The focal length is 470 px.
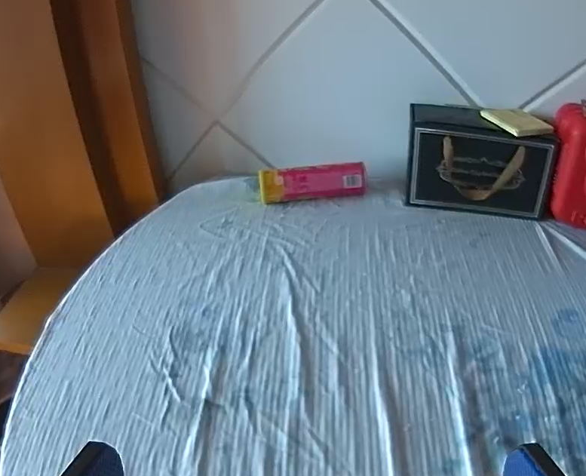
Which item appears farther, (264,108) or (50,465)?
(264,108)

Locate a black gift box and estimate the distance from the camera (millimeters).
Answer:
(478,171), 832 millimeters

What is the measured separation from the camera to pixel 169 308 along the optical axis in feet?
2.38

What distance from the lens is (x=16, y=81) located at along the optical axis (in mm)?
853

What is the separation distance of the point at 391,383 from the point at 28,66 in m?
0.93

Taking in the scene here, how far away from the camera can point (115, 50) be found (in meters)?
0.84

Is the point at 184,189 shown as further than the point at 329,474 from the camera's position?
Yes

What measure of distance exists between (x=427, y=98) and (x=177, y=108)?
1.795ft

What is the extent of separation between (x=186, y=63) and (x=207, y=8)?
0.14m

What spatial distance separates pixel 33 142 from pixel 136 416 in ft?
2.34

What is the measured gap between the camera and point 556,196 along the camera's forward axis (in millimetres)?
808

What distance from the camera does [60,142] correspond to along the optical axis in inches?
36.69

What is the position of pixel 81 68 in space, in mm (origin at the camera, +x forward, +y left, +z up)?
(869, 442, 371)

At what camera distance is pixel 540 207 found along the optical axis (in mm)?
842

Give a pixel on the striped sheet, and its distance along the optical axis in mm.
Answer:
(323,361), 613 mm

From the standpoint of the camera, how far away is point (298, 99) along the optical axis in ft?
3.17

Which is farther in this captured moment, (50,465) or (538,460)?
(50,465)

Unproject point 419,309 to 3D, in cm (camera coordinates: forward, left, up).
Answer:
(67.9, -19.1, -10.6)

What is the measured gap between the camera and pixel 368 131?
977 mm

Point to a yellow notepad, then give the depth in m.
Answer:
(515, 122), 0.785 m
